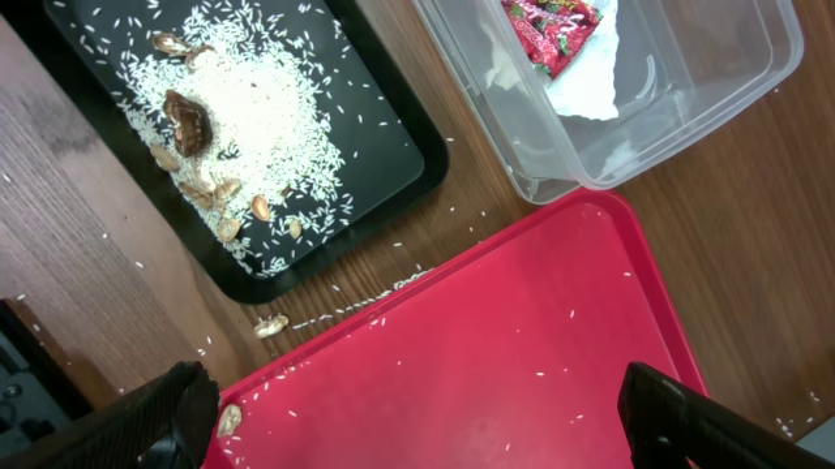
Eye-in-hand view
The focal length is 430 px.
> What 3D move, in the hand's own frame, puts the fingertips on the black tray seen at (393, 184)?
left by 2.0 cm; down by 4.1 cm; forward by 25.3 cm
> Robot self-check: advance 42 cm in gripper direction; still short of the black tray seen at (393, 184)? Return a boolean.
false
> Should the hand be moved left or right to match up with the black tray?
left
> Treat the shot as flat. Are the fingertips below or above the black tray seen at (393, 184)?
below
